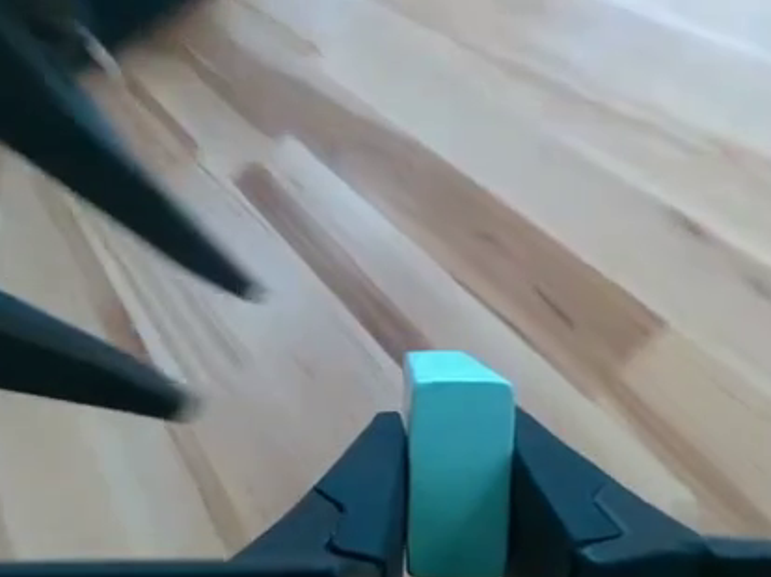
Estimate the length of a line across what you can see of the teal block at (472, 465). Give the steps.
True span: about 1.4 cm
Endpoints: (408, 465), (511, 465)
Span in the image = 511 - 408 = 103 px
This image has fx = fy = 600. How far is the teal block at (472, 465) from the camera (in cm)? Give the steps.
Depth = focal length * true span / span in the image = 600 * 1.4 / 103 = 8.2 cm
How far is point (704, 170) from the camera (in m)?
0.260
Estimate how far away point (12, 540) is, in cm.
26.5
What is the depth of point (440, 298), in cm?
26.6
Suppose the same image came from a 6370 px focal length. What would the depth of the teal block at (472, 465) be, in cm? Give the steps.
Depth = focal length * true span / span in the image = 6370 * 1.4 / 103 = 86.6 cm
